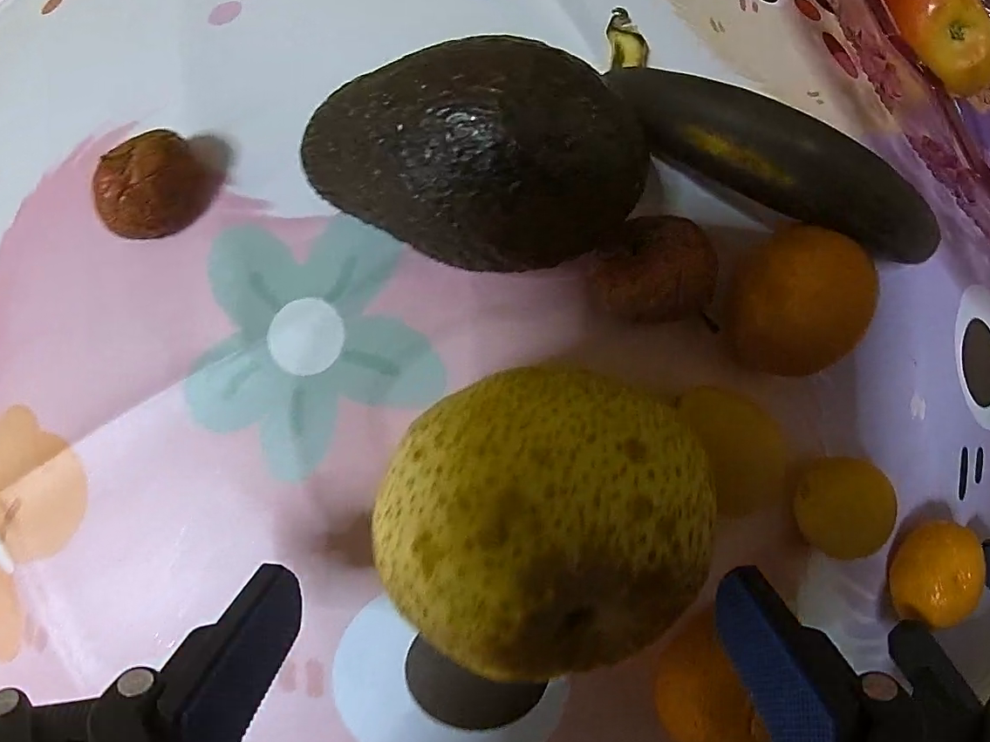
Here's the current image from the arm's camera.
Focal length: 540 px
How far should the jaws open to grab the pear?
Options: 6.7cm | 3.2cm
6.7cm
